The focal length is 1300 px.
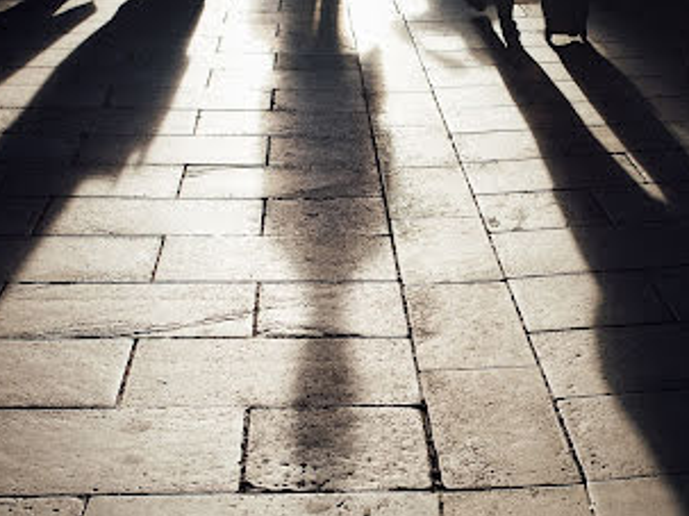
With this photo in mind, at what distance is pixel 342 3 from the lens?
9.40m

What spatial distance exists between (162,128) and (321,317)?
2444mm

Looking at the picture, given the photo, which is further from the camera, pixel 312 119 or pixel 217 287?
pixel 312 119

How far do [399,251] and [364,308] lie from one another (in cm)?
53

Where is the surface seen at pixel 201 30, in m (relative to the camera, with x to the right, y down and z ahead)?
(-0.92, -1.47, 8.53)

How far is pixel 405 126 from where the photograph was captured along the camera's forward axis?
6221 mm

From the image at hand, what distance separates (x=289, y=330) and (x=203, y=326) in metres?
0.27

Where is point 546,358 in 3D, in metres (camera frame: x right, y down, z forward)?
(0.59, 0.29, 3.74)

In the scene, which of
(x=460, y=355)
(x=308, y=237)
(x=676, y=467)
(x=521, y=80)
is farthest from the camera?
(x=521, y=80)

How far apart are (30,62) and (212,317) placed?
4035 mm

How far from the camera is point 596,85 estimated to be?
6918mm

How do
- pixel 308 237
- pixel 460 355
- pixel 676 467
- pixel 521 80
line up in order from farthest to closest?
pixel 521 80 > pixel 308 237 > pixel 460 355 > pixel 676 467

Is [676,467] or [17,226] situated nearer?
[676,467]

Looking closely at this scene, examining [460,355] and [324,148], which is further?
[324,148]

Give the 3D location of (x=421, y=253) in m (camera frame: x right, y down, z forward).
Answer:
(0.27, -0.02, 4.60)

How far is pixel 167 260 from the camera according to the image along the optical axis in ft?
15.1

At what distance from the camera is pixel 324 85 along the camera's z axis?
278 inches

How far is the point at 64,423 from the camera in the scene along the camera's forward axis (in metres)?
3.48

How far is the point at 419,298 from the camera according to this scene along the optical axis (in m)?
4.21

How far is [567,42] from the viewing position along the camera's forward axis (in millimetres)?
8029

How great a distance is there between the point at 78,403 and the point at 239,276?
1.01 meters

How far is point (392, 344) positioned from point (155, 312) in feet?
2.58

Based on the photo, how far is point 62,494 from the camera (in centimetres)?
314
